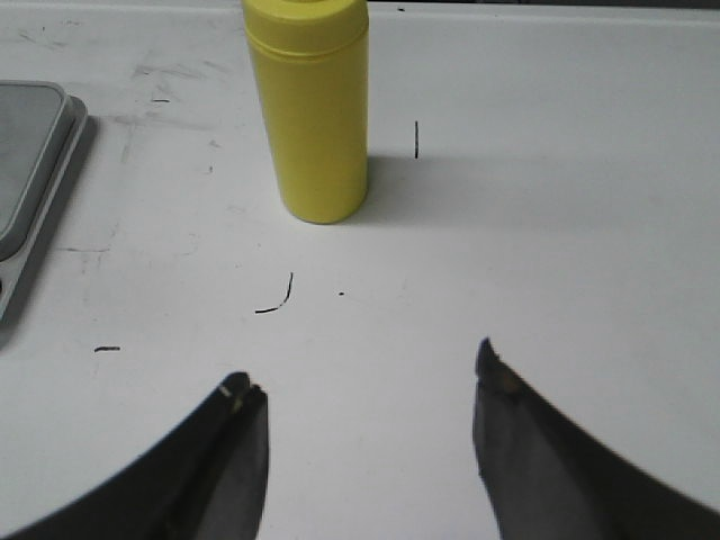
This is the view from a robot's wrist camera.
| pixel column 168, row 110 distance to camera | 44cm |
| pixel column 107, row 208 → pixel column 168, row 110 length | 10cm |
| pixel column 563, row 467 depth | 7cm |
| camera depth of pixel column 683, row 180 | 40cm |
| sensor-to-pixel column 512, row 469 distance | 9cm |
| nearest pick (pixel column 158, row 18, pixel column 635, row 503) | Pixel column 635, row 503 |
